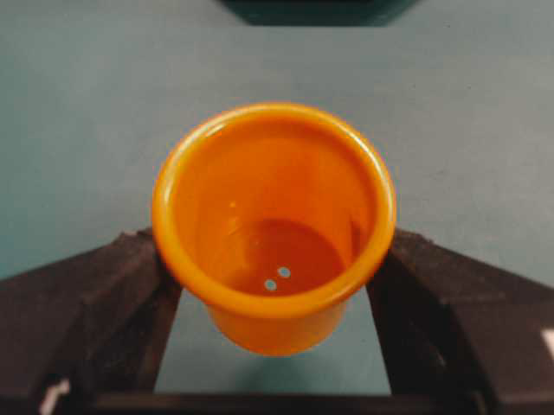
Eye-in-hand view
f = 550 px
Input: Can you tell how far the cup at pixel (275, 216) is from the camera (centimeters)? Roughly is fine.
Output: Around 16cm.
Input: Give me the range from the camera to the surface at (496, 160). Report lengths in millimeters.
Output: Around 195mm.
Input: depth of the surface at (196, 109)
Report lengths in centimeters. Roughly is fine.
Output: Around 21cm.
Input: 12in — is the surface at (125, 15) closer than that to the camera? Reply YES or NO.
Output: YES.
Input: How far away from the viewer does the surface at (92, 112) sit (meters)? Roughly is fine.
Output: Around 0.21m.
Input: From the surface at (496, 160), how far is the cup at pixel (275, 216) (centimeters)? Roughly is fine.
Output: Around 9cm.
